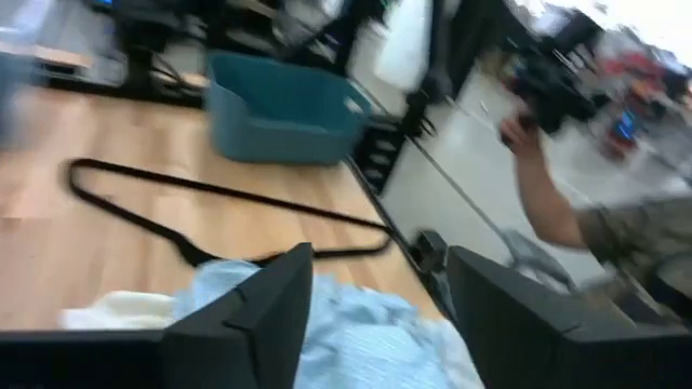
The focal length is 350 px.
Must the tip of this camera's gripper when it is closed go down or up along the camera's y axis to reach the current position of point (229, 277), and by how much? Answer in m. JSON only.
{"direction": "down", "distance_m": 0.046}

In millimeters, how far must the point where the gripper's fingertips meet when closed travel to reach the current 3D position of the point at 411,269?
322

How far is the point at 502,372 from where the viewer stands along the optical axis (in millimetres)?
76

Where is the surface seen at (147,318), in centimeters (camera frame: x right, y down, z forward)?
(-15.2, 9.0, 26.2)

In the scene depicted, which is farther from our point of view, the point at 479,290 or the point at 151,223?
the point at 151,223

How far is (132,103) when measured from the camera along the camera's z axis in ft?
1.620

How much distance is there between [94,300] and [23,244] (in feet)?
0.279

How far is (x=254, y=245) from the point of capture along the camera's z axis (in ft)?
1.217

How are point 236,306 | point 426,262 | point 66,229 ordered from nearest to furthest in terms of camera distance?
point 236,306 < point 66,229 < point 426,262

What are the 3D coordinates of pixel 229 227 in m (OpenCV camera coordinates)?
(-0.129, 0.032, 0.378)

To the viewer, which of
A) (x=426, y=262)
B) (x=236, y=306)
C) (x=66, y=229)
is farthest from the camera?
(x=426, y=262)

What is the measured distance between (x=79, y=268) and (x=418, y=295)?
324 mm

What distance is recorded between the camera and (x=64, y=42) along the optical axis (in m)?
0.556

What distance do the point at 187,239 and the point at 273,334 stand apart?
317 mm

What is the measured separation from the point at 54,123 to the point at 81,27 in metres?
0.279

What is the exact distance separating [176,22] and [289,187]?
0.379 metres

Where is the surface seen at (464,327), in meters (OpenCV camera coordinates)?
(0.031, 0.035, 0.094)

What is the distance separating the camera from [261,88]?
616 millimetres

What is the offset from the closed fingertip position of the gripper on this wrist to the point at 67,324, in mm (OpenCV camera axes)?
(-216, 73, 143)

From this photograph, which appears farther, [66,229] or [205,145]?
[205,145]

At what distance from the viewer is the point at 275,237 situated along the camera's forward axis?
38.9 cm

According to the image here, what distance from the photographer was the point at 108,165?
39.0 centimetres

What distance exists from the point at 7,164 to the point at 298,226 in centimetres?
29.8

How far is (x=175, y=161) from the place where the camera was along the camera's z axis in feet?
1.412

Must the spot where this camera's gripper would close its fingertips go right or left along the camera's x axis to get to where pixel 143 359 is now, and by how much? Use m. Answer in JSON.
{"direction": "left", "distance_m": 0.031}

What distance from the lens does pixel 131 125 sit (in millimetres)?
456
